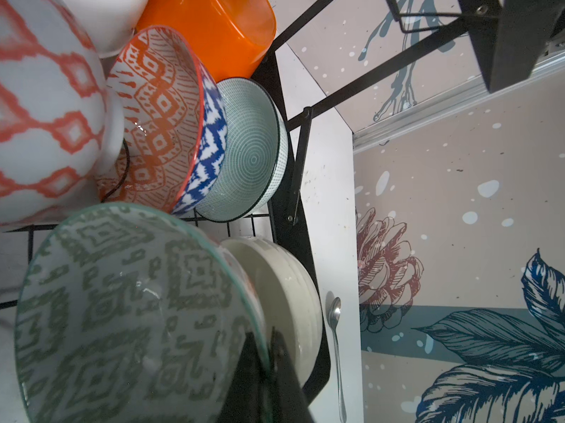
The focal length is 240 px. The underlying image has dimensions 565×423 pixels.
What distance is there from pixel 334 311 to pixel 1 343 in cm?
36.4

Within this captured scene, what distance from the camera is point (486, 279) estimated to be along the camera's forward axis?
0.436 metres

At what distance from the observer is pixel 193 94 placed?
17.2 cm

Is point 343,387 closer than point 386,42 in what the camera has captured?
Yes

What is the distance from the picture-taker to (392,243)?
0.561 meters

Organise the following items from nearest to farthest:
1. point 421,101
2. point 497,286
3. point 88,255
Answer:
point 88,255
point 497,286
point 421,101

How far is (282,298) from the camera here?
0.144 m

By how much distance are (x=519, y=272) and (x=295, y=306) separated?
1.506ft

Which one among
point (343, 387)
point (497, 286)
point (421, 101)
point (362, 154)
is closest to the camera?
point (343, 387)

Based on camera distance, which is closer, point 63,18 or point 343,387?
point 63,18

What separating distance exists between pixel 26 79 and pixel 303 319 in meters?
0.159

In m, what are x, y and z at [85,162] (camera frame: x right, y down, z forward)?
(-0.085, -0.020, 0.096)

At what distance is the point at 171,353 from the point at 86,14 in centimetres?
19.6

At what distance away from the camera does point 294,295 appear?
0.487 feet

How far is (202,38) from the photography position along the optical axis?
184mm

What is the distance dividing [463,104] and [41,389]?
0.757 m

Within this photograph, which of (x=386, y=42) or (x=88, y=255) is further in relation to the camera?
(x=386, y=42)

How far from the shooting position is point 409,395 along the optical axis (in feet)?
1.466

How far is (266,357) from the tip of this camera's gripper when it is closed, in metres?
0.018

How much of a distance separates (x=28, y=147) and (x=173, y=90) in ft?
0.402

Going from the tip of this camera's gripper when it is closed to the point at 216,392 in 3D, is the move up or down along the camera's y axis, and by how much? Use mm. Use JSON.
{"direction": "down", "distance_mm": 38}

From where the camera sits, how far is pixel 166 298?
135 mm

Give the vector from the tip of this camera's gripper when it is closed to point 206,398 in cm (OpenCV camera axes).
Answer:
(-3.1, 4.2, 2.7)

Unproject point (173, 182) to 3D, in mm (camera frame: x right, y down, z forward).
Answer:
(-87, -21, 183)

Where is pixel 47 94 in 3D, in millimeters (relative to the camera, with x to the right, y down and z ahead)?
(-80, -37, 74)

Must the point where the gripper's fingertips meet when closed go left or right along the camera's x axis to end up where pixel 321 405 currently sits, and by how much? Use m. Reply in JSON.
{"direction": "right", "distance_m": 0.059}

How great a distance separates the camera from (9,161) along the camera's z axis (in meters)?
0.070
